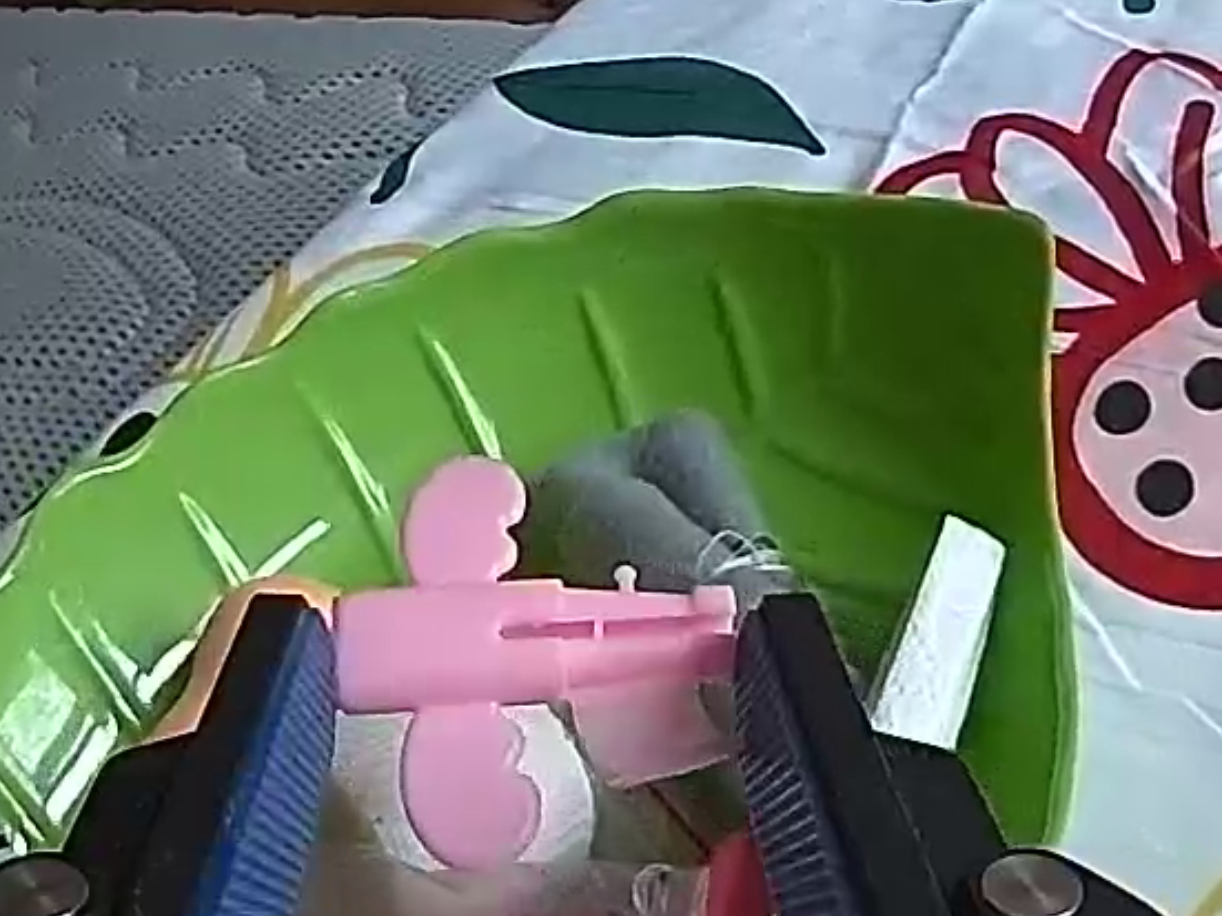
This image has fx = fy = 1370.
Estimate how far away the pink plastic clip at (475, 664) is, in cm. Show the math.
Real span ≈ 3.5 cm
Edge pixels: (352, 594), (666, 773)
Span in the image = sqrt((666 - 352)^2 + (773 - 594)^2) = 361 px
Depth = focal length * real span / span in the image = 1370 * 3.5 / 361 = 13.3 cm
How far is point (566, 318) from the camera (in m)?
0.254
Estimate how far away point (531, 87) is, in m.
0.383
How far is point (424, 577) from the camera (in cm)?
13.3
